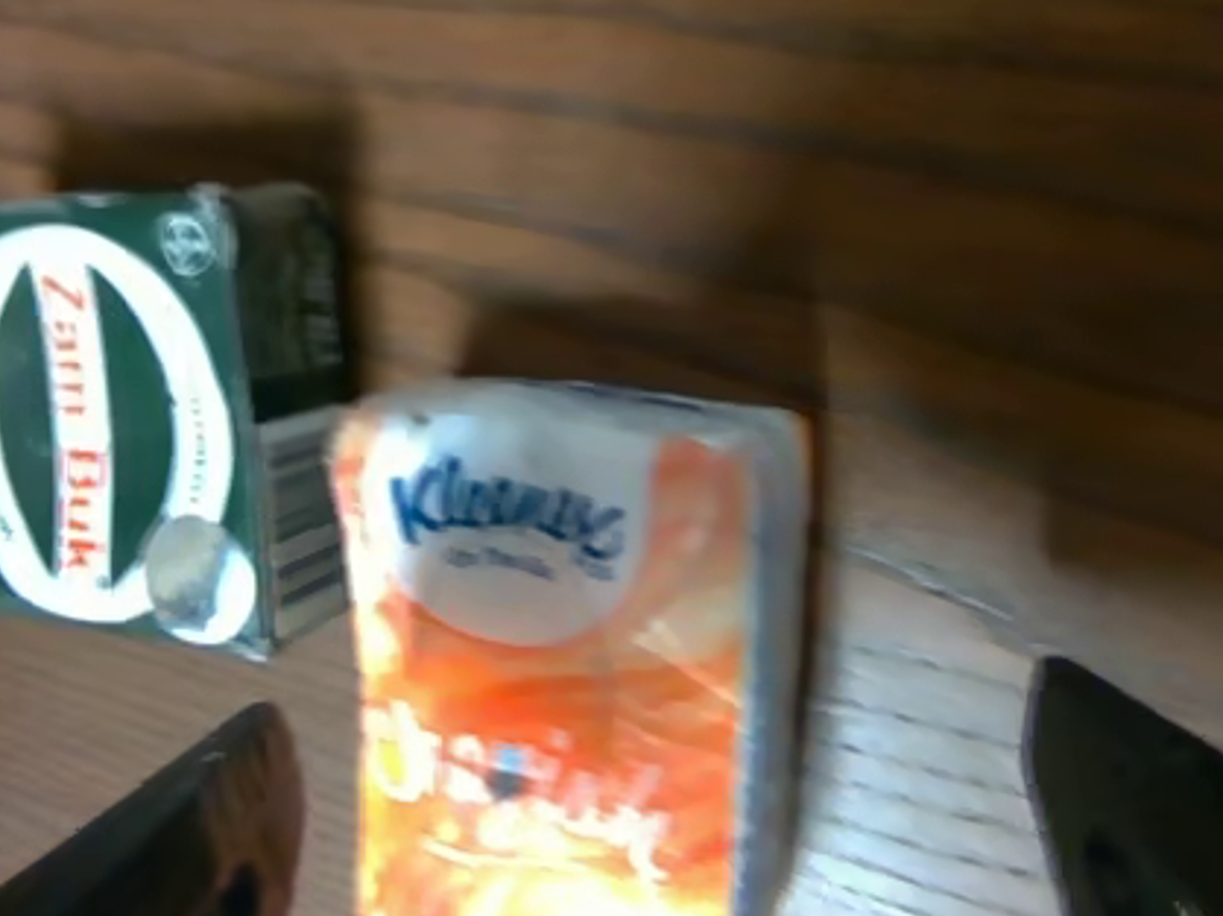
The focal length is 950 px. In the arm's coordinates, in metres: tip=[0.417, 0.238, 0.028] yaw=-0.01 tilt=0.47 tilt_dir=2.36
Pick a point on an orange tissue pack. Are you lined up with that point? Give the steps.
Orange tissue pack: at (580, 659)
Going straight down, the gripper lands at: (653, 738)
Error right in the picture ≈ -0.008 m
Error up in the picture ≈ 0.008 m
Picture right, in the arm's axes = (cos(yaw), sin(yaw)) = (cos(-0.01), sin(-0.01)) = (1.000, -0.010)
Picture up, in the arm's axes = (-sin(yaw), cos(yaw)) = (0.010, 1.000)
Move = error right × picture right + error up × picture up = -0.008 × (1.000, -0.010) + 0.008 × (0.010, 1.000) = (-0.008, 0.008) m
Target = tip + move = (0.417, 0.238) + (-0.008, 0.008) = (0.409, 0.246) m
Length of the move = √((-0.008)² + 0.008²) = 0.011 m
Lined up (within 0.02 m)? 0.011 < 0.02, so yes
